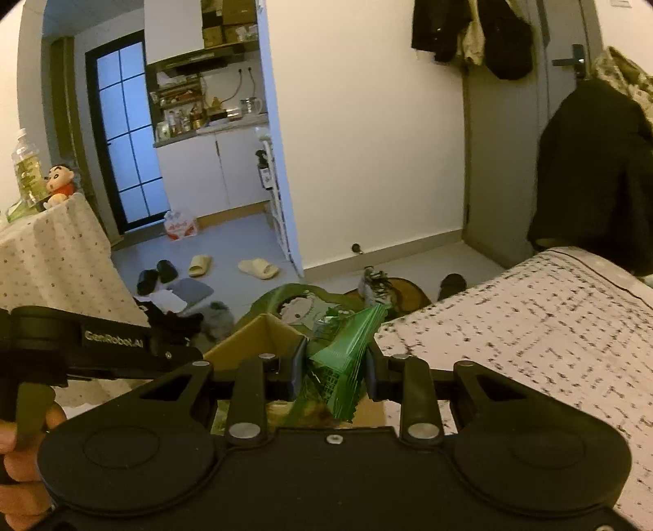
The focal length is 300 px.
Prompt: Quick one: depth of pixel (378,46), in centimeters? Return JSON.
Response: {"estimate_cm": 105.4}

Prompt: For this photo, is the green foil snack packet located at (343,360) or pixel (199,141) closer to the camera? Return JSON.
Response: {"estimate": "green foil snack packet located at (343,360)"}

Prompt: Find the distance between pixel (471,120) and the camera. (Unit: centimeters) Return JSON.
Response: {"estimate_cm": 130.8}

